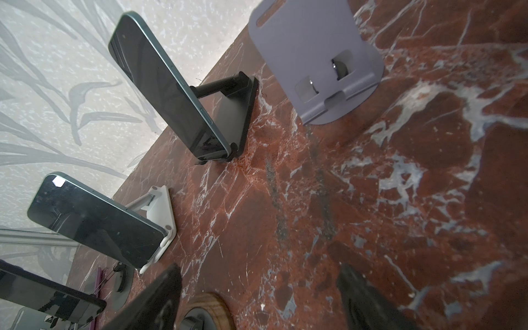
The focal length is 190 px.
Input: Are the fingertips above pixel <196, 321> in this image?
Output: Yes.
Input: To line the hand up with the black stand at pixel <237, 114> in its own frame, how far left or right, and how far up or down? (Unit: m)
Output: Go 0.024 m left and 0.031 m up.
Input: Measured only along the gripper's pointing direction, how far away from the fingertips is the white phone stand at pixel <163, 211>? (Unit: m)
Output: Roughly 0.181 m.
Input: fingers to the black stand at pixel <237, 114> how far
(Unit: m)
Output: Looks like 0.204 m.
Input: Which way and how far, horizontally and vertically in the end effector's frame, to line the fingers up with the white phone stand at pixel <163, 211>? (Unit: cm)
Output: Shift 15.1 cm left and 11.1 cm down.
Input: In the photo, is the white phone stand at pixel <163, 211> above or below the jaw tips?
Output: In the photo, the white phone stand at pixel <163, 211> is above the jaw tips.
